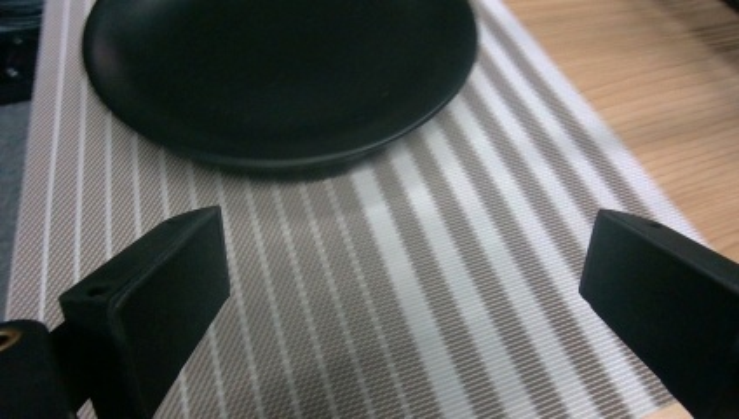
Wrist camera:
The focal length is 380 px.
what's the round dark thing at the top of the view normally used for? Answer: It looks like a plate, which is normally used for serving or holding food.
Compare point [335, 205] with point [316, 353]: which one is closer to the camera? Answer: Point [316, 353] is closer to the camera.
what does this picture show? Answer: A black round plate sitting on a grey and white striped mat, seen between two dark gripper fingers.
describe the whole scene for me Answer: A wrist or gripper camera is looking down at a striped grey and white mat on a light wood-look surface. A black round plate sits on the mat near the top of the frame and is partly cut off. Dark gripper fingers come in from the left and right edges, with nothing held between them.
